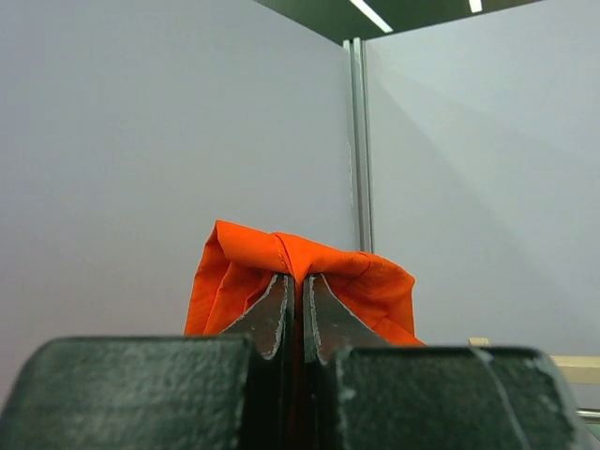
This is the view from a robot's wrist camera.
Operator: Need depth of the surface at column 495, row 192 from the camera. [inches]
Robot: Its depth is about 25.4 inches.
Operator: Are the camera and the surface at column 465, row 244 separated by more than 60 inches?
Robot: No
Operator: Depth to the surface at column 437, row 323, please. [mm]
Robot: Somewhere near 716 millimetres.
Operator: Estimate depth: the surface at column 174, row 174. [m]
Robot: Around 0.415 metres.
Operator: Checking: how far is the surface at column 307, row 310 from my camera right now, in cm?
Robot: The camera is 9.6 centimetres from the surface at column 307, row 310.
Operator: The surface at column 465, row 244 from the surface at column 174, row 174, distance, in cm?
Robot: About 52.4 centimetres, straight-line.
